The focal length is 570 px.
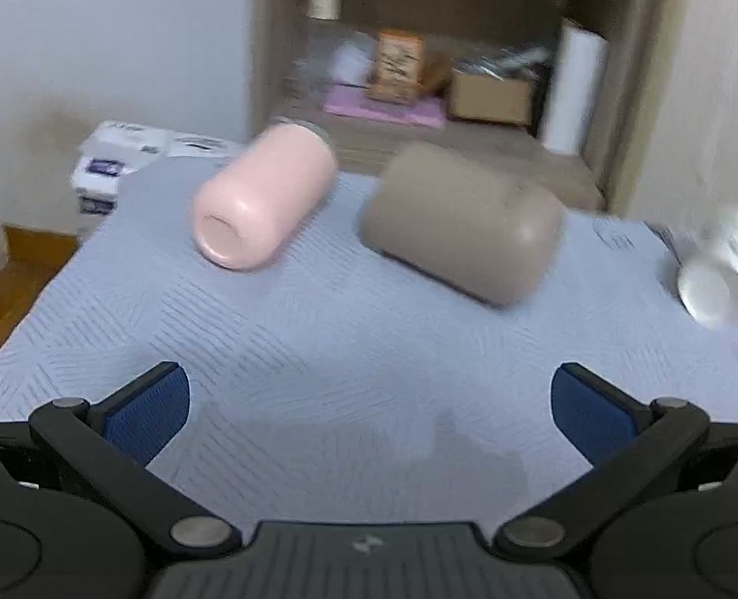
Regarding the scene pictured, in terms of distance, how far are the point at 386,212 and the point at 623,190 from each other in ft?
1.564

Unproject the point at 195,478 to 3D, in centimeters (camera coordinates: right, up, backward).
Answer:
(-7.2, -7.7, -22.2)

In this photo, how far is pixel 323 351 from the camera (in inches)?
11.52

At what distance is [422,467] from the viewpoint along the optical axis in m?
0.242

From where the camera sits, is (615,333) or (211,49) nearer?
(615,333)

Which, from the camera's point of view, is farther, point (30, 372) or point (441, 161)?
point (441, 161)

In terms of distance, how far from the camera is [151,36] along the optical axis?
3.264ft

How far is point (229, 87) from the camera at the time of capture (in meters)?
1.043

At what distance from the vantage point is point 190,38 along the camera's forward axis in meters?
0.989

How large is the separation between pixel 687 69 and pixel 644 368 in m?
0.455

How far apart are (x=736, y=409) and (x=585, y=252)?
0.543 ft

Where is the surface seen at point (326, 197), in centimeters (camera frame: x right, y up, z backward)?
(-2.9, 7.0, -38.0)

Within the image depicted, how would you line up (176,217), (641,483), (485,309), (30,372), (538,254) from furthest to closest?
(176,217) > (485,309) > (538,254) > (30,372) > (641,483)

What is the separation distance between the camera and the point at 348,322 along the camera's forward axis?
31.2 cm

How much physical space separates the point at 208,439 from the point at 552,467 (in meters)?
0.157

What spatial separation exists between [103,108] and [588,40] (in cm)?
99.7

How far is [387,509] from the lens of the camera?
22.2 centimetres

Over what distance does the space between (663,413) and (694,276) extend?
0.294 m

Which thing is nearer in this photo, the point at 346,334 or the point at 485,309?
the point at 346,334

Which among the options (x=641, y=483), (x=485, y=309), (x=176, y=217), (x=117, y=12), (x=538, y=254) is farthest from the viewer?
(x=117, y=12)

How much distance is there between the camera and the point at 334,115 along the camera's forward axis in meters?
0.777

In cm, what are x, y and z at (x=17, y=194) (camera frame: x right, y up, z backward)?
(-93.3, 25.6, -126.9)

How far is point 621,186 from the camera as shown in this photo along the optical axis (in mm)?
673
